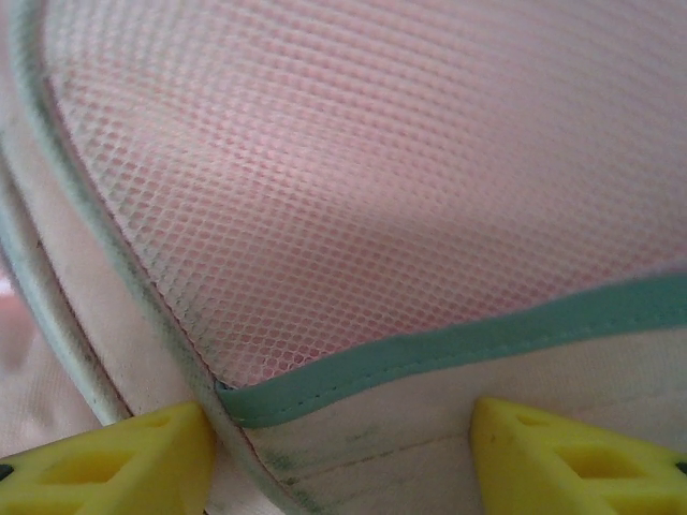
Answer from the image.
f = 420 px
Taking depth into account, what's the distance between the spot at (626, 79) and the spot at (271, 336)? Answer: Roughly 7.9 cm
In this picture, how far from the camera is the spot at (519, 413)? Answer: Roughly 8.1 cm
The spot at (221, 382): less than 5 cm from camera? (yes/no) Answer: No
